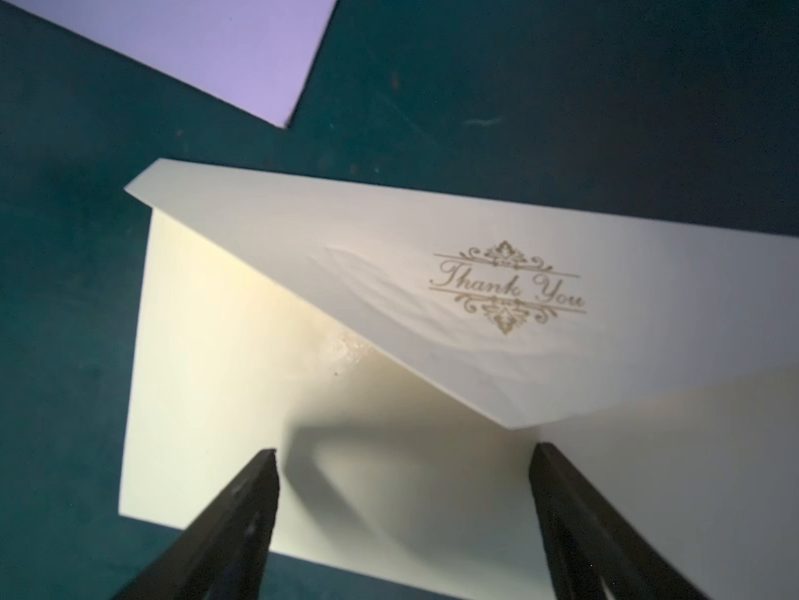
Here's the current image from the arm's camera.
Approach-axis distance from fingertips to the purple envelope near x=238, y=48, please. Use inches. ~2.6 in
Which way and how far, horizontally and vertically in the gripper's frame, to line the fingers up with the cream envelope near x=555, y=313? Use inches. Right: 1.6 in / up: 1.4 in
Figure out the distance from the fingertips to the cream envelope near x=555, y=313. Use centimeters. ~5.9 cm
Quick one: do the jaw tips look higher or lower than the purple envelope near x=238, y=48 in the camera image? Lower
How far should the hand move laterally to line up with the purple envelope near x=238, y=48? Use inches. Left: 2.2 in
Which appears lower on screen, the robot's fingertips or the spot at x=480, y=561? The spot at x=480, y=561
